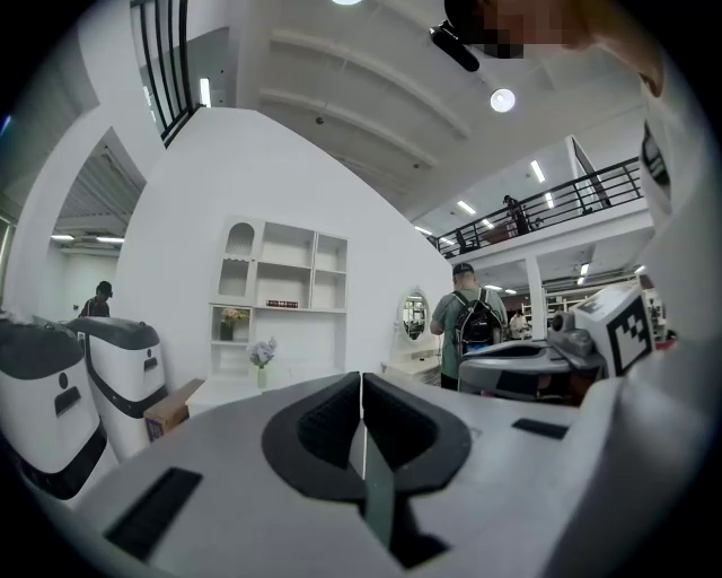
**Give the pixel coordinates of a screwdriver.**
I can't tell, because I don't see any screwdriver.

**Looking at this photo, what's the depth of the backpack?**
1.1m, roughly.

